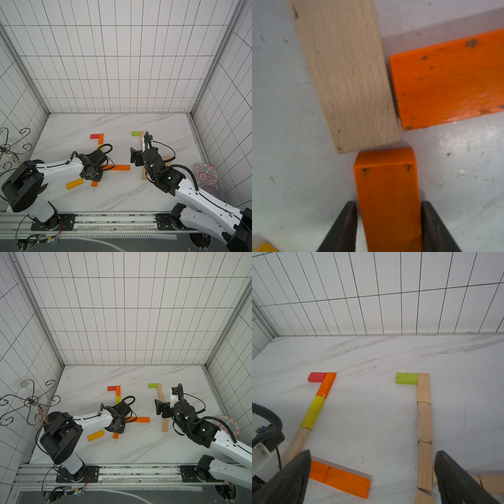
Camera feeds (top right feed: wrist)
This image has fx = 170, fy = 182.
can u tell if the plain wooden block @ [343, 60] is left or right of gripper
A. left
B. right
A. left
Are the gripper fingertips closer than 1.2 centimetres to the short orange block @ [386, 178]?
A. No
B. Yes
A. No
